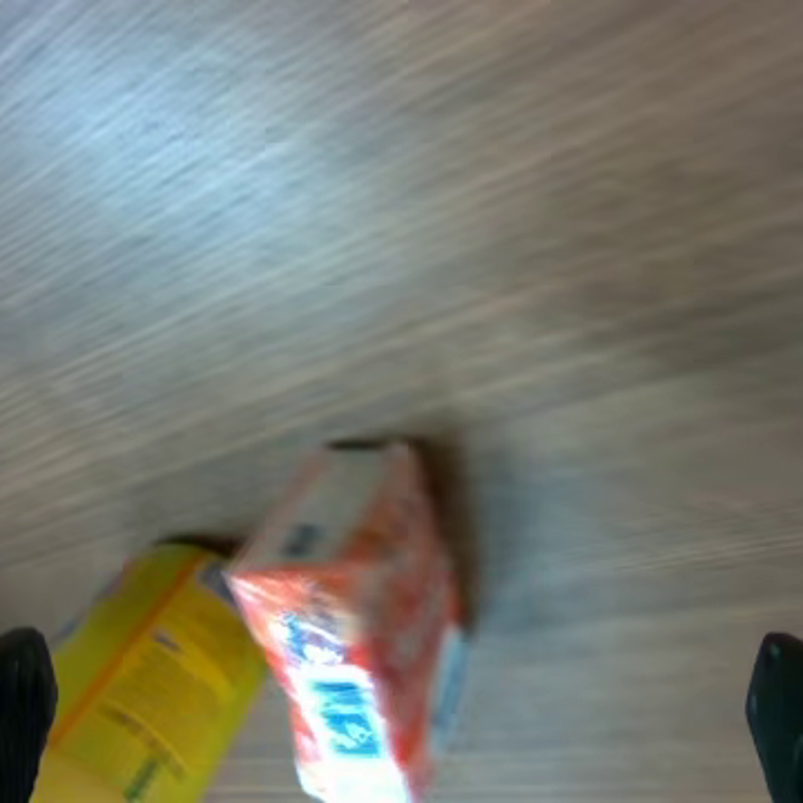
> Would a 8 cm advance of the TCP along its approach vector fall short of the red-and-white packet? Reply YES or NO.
NO
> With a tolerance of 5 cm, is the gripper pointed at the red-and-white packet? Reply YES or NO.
YES
